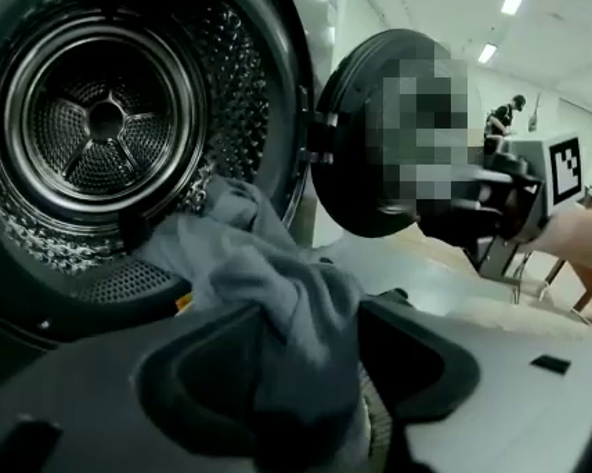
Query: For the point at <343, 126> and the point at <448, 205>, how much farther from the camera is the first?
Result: ~14.7 cm
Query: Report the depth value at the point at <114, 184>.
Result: ~47.0 cm
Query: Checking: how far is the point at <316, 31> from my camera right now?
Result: ~22.3 cm
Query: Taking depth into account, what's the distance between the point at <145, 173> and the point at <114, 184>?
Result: ~9.9 cm
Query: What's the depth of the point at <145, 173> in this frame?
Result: ~53.4 cm
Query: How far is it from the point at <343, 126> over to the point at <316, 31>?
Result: ~16.0 cm
